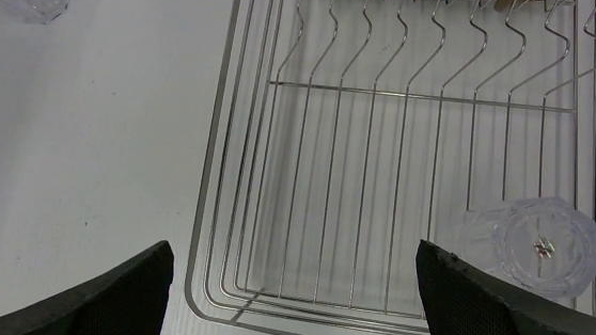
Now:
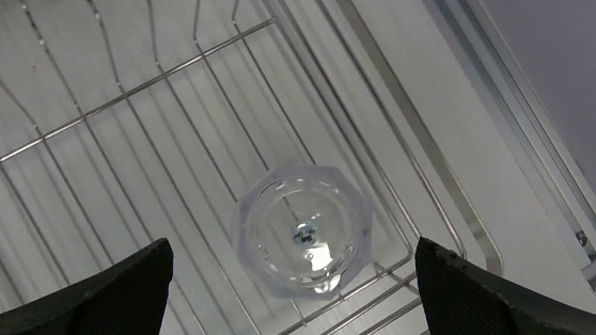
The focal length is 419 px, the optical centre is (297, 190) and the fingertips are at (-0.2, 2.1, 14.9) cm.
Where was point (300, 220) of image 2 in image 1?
[541, 237]
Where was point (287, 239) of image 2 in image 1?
[530, 245]
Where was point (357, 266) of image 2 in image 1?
[575, 291]
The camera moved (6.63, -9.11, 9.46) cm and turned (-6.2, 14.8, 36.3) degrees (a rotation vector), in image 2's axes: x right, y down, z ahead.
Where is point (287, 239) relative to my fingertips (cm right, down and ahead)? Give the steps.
Match in image 1: (530, 245)
Lens distortion: small
Corrected for the turn = (530, 245) rotated by (6.2, -14.8, -36.3) degrees = (386, 95)
Disparity in y = 95 - 239 = -144 px
Pixels from centre = 95 - 190 = -95 px
Depth = (focal length · move down - pixels from centre · move ahead) / disparity = (419 · (-9.11) - (-95) · 9.46) / (-144) = (-3817.09 - (-898.7)) / (-144) = -2918.39 / (-144) = 20.3 cm
Right of the camera = (x - centre x) · depth / focal length = (287 - 297) · 20.3 / 419 = -0.5 cm
Down from the camera = (y - centre y) · depth / focal length = (239 - 190) · 20.3 / 419 = 2.4 cm
From the fingertips = (right, down, depth) - fingertips = (-0.5, 2.4, 20.3) - (-0.2, 2.1, 14.9) = (-0.3, 0.3, 5.4) cm
Between the fingers? no
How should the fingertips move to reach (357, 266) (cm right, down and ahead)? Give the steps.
Match in image 1: (575, 291)
Lens distortion: small
Corrected for the turn = (575, 291) rotated by (6.2, -14.8, -36.3) degrees = (437, 108)
Disparity in y = 108 - 266 = -158 px
Pixels from centre = 108 - 190 = -82 px
Depth = (focal length · move down - pixels from centre · move ahead) / disparity = (419 · (-9.11) - (-82) · 9.46) / (-158) = (-3817.09 - (-775.72)) / (-158) = -3041.37 / (-158) = 19.2 cm
Right of the camera = (x - centre x) · depth / focal length = (357 - 297) · 19.2 / 419 = 2.7 cm
Down from the camera = (y - centre y) · depth / focal length = (266 - 190) · 19.2 / 419 = 3.5 cm
From the fingertips = (right, down, depth) - fingertips = (2.7, 3.5, 19.2) - (-0.2, 2.1, 14.9) = (2.9, 1.4, 4.3) cm
Between the fingers? no
